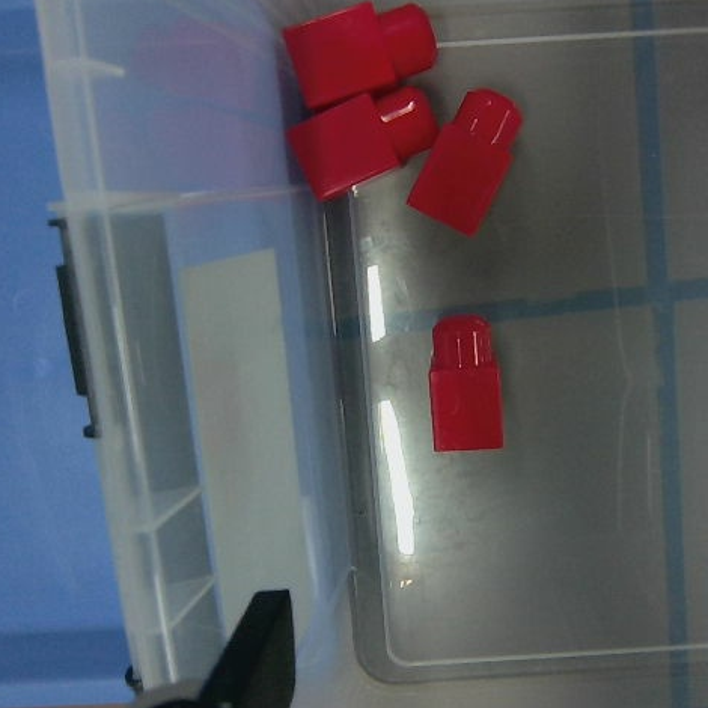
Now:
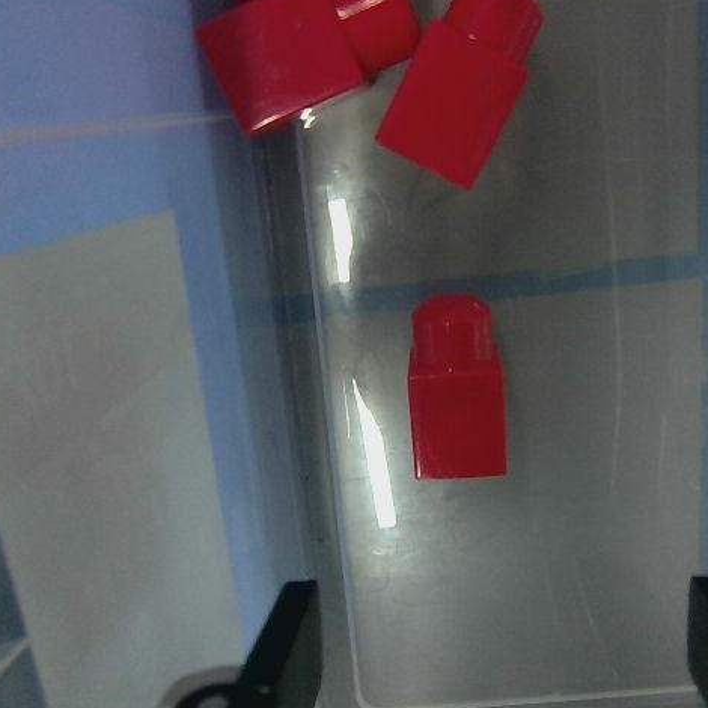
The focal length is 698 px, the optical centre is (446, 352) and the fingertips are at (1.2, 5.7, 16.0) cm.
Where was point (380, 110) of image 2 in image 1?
[409, 183]
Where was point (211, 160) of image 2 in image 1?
[293, 219]
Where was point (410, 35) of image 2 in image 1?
[430, 133]
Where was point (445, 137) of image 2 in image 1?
[454, 201]
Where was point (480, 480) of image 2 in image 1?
[484, 456]
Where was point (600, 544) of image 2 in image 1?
[582, 515]
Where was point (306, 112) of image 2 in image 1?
[355, 186]
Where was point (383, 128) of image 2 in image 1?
[412, 195]
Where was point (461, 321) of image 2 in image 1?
[469, 332]
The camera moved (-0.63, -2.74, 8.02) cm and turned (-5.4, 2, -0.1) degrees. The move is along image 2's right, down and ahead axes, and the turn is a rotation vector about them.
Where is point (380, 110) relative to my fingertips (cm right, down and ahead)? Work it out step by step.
Match in image 1: (409, 183)
Lens distortion: small
Corrected for the turn = (409, 183) rotated by (5.4, -2, 0.1) degrees = (383, 111)
Parallax in x = 383 − 380 = 3 px, too small to triangulate
Depth ≈ 22.9 cm
Right of the camera = (x − centre x) × depth / focal length = (380 − 446) × 22.9 / 698 = -2.2 cm
Down from the camera = (y − centre y) × depth / focal length = (110 − 352) × 22.9 / 698 = -7.9 cm
From the fingertips = (right, down, depth) − fingertips = (-2.2, -7.9, 22.9) − (1.2, 5.7, 16.0) = (-3.4, -13.6, 6.9) cm
Is that point where the fingertips would close? no
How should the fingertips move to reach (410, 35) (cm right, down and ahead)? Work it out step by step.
Match in image 1: (430, 133)
Lens distortion: small
Corrected for the turn = (430, 133) rotated by (5.4, -2, 0.1) degrees = (405, 58)
Parallax in y = 58 − 35 = 23 px
Pixels from centre = 58 − 352 = -294 px
Depth = (focal length × move down − pixels from centre × move ahead) / parallax = (698 × (-2.74) − (-294) × 8.02) / 23 = (-1912.52 − (-2357.88)) / 23 = 445.36 / 23 = 19.4 cm
Right of the camera = (x − centre x) × depth / focal length = (410 − 446) × 19.4 / 698 = -1.0 cm
Down from the camera = (y − centre y) × depth / focal length = (35 − 352) × 19.4 / 698 = -8.8 cm
From the fingertips = (right, down, depth) − fingertips = (-1.0, -8.8, 19.4) − (1.2, 5.7, 16.0) = (-2.2, -14.5, 3.4) cm
Is that point where the fingertips would close? no
